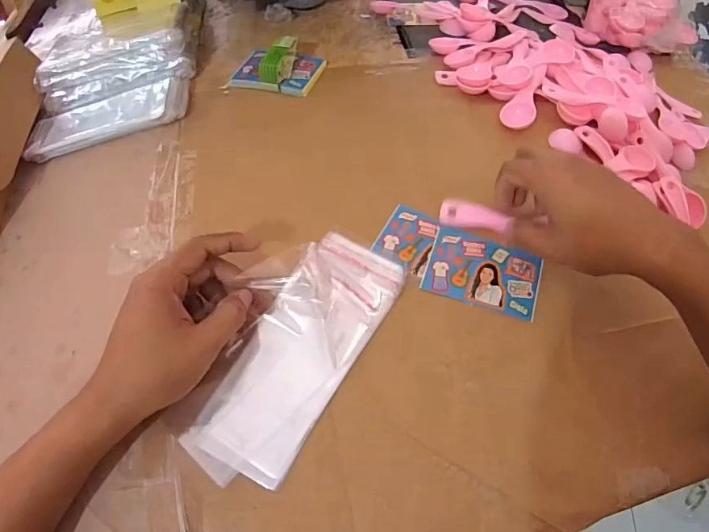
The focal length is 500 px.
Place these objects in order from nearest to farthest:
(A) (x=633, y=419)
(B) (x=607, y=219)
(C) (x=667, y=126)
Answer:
1. (B) (x=607, y=219)
2. (A) (x=633, y=419)
3. (C) (x=667, y=126)

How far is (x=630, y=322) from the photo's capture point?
35.2 centimetres

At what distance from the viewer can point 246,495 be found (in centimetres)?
30.6

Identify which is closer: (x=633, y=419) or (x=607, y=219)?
(x=607, y=219)

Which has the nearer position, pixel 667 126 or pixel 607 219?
pixel 607 219

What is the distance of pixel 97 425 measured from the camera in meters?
0.27

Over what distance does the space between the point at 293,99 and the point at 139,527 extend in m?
0.42

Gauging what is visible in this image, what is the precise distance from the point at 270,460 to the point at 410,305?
0.497ft

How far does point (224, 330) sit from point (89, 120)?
363 millimetres

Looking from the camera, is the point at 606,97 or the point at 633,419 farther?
the point at 606,97

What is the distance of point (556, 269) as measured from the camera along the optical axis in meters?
0.38

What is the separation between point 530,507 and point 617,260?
6.90 inches

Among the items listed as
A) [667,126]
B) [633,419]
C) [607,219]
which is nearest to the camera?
[607,219]

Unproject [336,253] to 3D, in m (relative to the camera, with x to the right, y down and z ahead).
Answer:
(-0.014, -0.010, 0.386)

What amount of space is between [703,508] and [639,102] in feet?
3.76

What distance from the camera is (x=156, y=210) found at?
42.1 cm

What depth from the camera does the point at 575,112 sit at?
0.45 m

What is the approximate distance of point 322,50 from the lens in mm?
546

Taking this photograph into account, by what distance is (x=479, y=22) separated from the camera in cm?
52.2

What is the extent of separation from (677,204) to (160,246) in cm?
46.3

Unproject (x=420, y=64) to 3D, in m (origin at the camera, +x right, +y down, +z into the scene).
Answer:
(0.073, -0.227, 0.524)

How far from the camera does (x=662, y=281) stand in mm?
276

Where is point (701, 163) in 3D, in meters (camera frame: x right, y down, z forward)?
(0.377, -0.118, 0.437)
